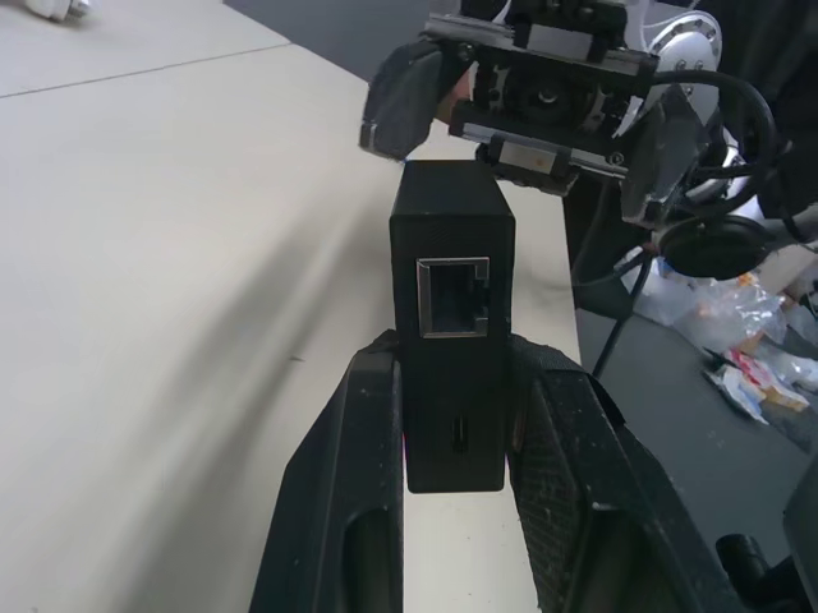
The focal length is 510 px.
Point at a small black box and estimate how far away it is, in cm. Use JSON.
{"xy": [453, 220], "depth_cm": 8.1}
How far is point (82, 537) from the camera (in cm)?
14.6
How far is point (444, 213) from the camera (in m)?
0.081
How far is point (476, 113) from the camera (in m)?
0.182
